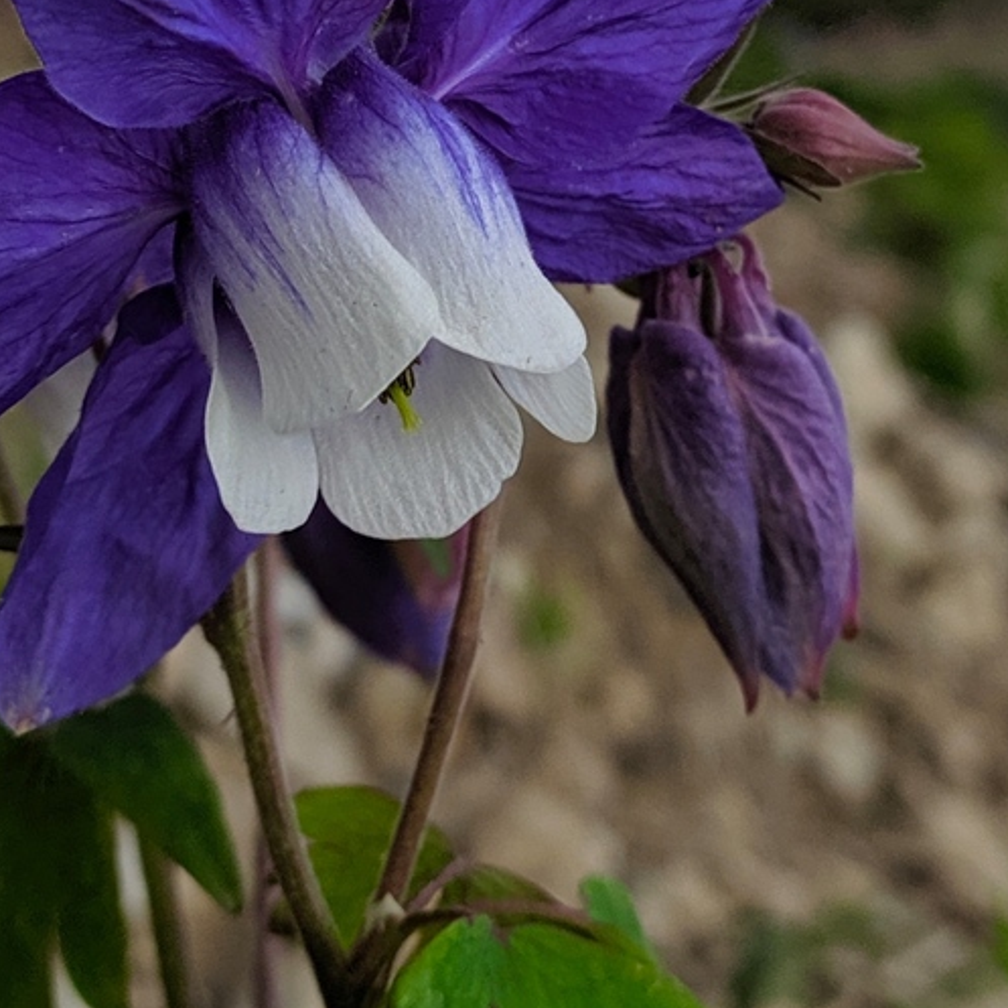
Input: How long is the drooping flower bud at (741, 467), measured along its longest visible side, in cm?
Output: 2.6 centimetres.
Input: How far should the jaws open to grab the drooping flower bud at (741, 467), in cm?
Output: 1.4 centimetres.
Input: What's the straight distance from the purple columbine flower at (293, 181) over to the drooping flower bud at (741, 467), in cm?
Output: 3.4 centimetres.
